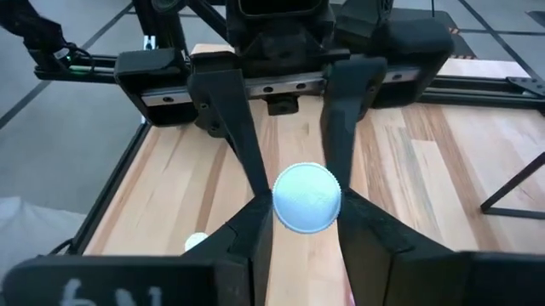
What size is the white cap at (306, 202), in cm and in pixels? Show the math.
Physical span ≈ 2.5 cm
Endpoints: (306, 162), (306, 233)
Span in pixels = 233 - 162 = 71 px
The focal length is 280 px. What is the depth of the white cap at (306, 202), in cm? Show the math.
Depth = focal length × physical span / span in pixels = 280 × 2.5 / 71 = 9.9 cm
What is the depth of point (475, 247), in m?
0.349
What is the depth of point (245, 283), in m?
0.062
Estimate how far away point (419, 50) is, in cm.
15.0
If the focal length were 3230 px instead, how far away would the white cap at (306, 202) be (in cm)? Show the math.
Depth = focal length × physical span / span in pixels = 3230 × 2.5 / 71 = 113.7 cm
